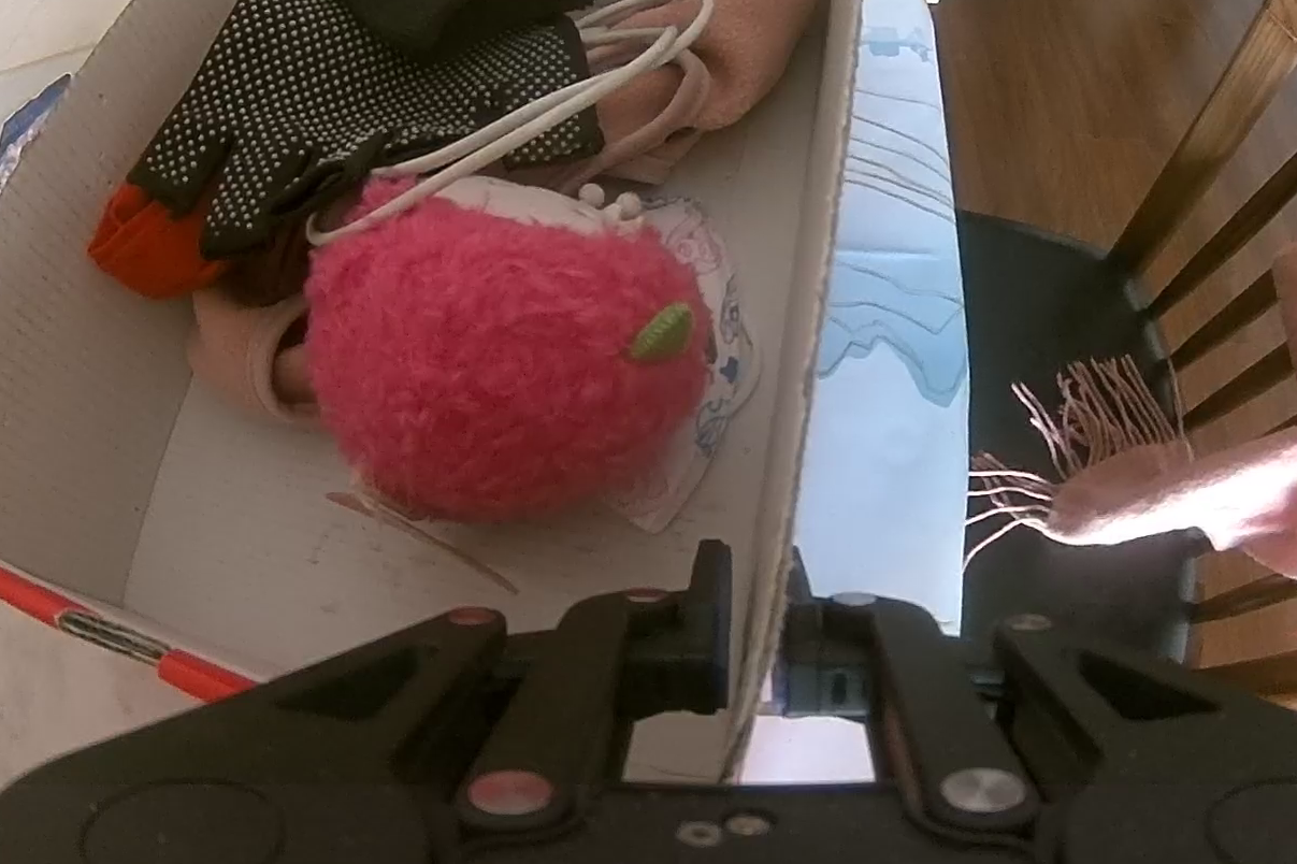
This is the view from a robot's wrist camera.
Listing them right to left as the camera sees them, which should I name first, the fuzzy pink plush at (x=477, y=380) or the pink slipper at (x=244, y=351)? The fuzzy pink plush.
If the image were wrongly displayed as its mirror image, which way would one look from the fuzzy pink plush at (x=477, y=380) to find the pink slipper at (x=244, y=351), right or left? Right.
